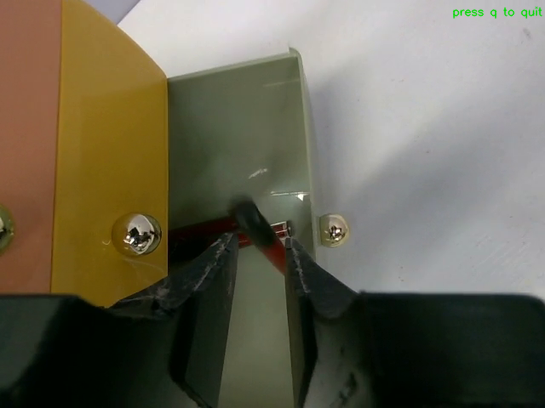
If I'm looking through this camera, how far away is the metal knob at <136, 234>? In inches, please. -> 6.3
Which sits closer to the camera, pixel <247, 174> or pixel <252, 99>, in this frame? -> pixel <252, 99>
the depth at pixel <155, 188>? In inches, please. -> 7.7
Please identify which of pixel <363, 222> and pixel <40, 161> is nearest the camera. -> pixel <40, 161>
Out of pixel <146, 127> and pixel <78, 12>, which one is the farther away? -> pixel <146, 127>
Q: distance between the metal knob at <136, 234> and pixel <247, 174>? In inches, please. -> 5.1
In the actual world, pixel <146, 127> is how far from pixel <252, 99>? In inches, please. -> 2.9
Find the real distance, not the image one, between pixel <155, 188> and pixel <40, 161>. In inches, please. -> 2.8
